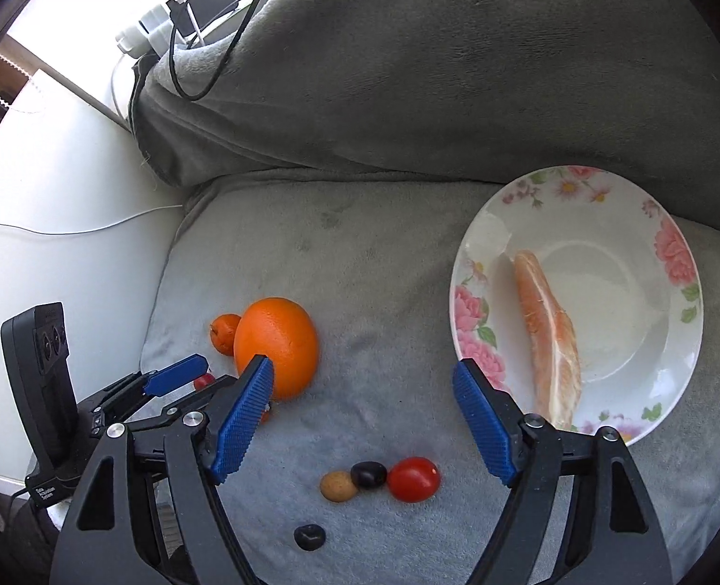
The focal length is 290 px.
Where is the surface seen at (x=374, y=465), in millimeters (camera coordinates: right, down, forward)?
(10, 115, 168)

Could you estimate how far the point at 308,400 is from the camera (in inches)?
8.45

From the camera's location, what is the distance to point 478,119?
0.140 m

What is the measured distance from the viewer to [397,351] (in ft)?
0.645

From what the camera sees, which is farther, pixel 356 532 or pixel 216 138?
pixel 216 138

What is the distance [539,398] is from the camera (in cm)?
12.6

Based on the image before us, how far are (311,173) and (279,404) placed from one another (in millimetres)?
228

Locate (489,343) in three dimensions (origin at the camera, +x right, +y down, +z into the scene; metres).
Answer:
(0.074, 0.029, 0.153)

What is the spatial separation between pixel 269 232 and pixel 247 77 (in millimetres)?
173

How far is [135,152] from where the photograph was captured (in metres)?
0.296

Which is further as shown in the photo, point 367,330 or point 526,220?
point 367,330

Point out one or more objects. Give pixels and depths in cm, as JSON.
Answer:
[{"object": "big orange", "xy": [277, 345], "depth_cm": 18.2}]

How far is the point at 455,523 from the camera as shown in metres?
0.138

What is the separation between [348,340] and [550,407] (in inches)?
5.83

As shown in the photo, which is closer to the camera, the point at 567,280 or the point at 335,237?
the point at 567,280

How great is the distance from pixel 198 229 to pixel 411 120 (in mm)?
331

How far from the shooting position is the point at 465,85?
0.114 meters

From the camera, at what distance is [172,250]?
0.385 meters
